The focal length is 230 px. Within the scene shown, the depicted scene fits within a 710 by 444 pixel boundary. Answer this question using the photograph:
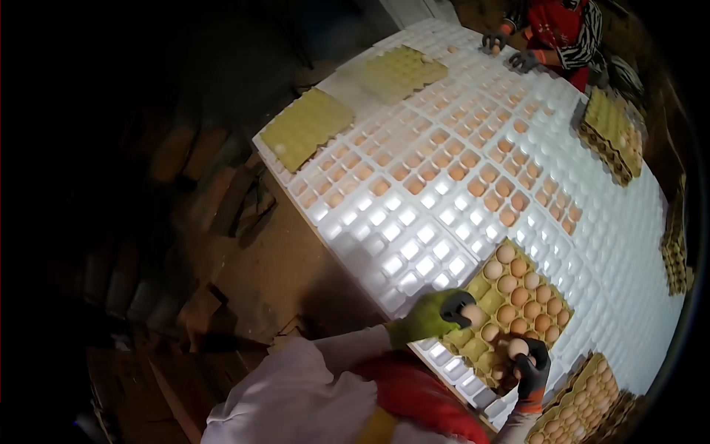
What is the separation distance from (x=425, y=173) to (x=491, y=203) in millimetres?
204

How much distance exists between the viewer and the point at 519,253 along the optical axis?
0.413m

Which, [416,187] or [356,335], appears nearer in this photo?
[356,335]

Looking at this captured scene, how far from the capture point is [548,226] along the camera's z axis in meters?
0.457

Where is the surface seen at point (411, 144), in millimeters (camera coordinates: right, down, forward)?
(162, -208, 638)

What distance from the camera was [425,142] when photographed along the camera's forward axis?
24.89 inches

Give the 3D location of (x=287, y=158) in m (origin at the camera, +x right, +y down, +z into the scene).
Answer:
(-0.227, -0.186, 0.706)

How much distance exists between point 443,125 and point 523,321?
58.5cm

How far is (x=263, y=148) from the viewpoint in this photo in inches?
32.12

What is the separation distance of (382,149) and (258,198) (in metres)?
1.199

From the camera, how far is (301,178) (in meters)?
0.700

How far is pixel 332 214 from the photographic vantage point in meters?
0.636

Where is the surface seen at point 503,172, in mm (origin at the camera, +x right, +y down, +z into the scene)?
(405, -116, 522)

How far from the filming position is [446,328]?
335mm

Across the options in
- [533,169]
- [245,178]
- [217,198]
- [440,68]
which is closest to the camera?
[533,169]

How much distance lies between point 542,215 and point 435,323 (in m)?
0.429

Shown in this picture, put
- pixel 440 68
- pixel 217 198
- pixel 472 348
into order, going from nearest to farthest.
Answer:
pixel 472 348, pixel 440 68, pixel 217 198

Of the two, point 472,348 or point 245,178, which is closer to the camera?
point 472,348

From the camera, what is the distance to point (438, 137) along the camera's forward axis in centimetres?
65.2

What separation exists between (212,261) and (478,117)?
224.7 cm

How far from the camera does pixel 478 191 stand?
0.539 metres

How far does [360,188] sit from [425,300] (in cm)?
37.0
